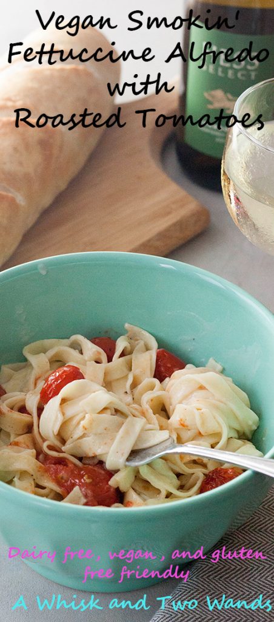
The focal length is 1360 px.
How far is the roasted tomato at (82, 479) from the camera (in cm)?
52.8
